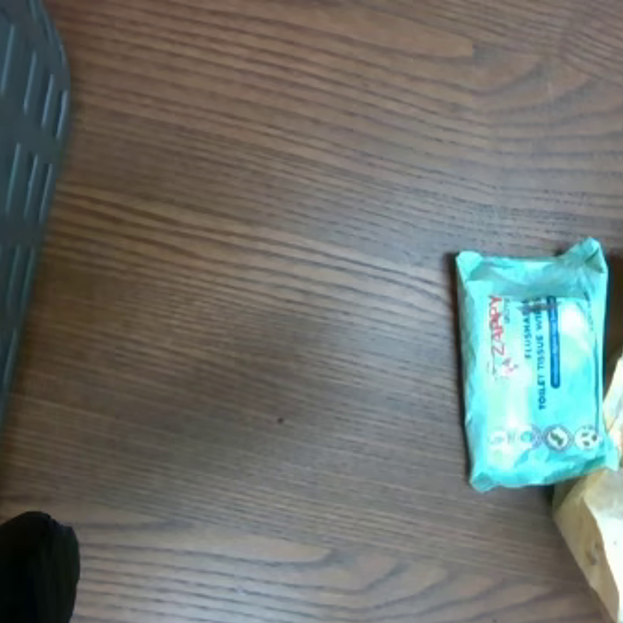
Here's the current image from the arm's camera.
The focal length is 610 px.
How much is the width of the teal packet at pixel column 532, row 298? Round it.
About 7 centimetres.
